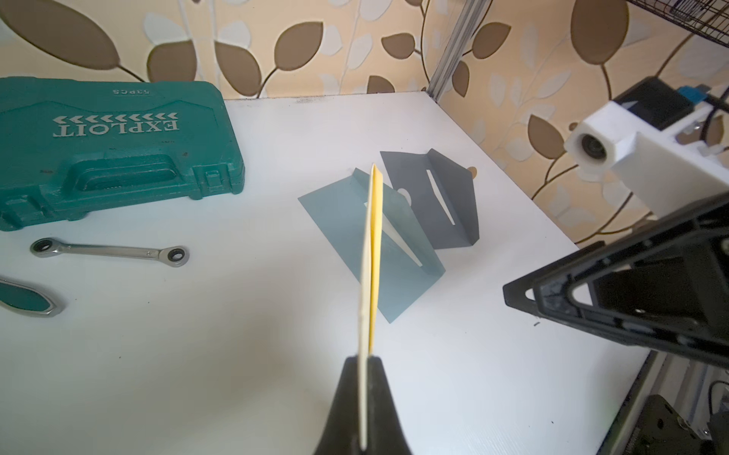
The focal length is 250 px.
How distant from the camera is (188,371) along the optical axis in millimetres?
240

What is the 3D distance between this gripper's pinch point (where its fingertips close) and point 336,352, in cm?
20.5

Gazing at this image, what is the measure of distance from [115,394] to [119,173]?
22.0 centimetres

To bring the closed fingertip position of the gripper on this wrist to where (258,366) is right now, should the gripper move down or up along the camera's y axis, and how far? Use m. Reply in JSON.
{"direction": "down", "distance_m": 0.081}

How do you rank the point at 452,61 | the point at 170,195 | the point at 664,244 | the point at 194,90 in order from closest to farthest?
the point at 664,244 < the point at 170,195 < the point at 194,90 < the point at 452,61

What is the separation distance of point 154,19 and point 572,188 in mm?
813

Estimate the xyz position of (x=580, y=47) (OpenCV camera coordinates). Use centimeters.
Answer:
(41.9, -32.5, 49.1)

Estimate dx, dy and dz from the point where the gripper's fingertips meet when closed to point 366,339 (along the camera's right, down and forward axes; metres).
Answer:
(0.001, -0.010, 0.002)

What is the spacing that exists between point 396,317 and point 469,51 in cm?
68.7

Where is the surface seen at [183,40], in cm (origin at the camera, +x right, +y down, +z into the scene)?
(-28.8, -28.0, 40.6)

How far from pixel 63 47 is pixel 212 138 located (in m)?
0.243

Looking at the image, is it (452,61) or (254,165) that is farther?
(452,61)

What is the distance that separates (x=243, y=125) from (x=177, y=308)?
1.020 feet

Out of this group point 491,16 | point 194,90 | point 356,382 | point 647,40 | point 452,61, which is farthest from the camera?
point 452,61

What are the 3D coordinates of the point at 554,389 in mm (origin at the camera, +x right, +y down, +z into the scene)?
(245, 195, 325)

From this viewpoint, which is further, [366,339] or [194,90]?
[194,90]

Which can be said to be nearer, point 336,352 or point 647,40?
point 336,352

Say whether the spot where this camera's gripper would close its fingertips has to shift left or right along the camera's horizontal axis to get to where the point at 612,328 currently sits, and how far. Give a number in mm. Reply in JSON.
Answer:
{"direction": "right", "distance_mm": 111}

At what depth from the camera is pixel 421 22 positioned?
596 millimetres

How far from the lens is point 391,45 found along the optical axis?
0.599 metres

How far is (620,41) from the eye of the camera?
446mm

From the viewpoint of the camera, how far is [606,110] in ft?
0.541

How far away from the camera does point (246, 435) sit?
8.89 inches

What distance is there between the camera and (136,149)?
29.7 centimetres

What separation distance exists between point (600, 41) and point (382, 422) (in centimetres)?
69.3

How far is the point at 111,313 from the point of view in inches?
9.81

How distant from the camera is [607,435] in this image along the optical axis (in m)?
0.312
